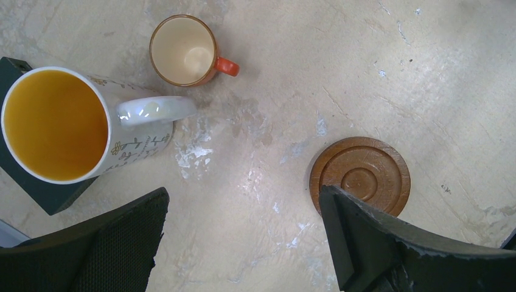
<question>Does the white mug located at (86, 123) lie more than 0.12 meters away from the gripper's fingertips in a direct line?</question>
<answer>Yes.</answer>
<question>is the dark block located at (54, 197) left of my fingertips?</question>
<answer>Yes.</answer>
<question>To get to the white mug located at (86, 123), does the dark block located at (54, 197) need to travel up or down in the frame?</question>
<answer>up</answer>
